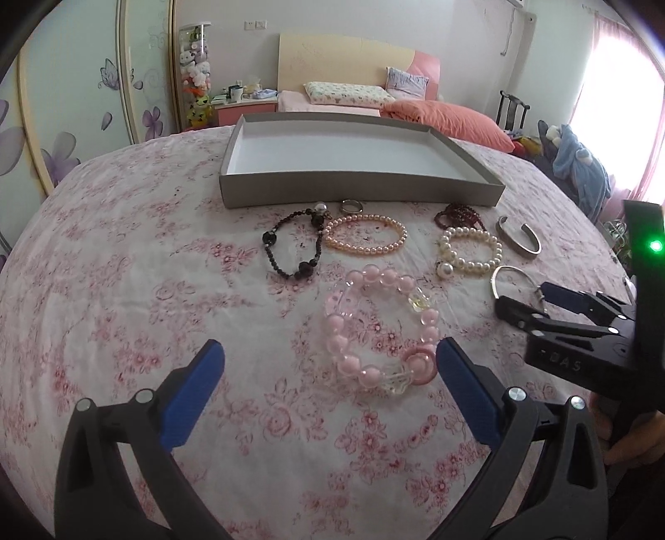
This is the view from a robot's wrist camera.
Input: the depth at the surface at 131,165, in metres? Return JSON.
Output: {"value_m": 0.275}
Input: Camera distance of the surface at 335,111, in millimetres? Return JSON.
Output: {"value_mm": 1410}
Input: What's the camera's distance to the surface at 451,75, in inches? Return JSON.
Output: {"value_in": 72.3}
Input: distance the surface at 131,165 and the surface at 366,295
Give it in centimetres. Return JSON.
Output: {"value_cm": 38.7}
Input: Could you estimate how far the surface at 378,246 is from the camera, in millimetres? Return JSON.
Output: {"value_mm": 206}
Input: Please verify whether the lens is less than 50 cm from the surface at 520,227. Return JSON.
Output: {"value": true}
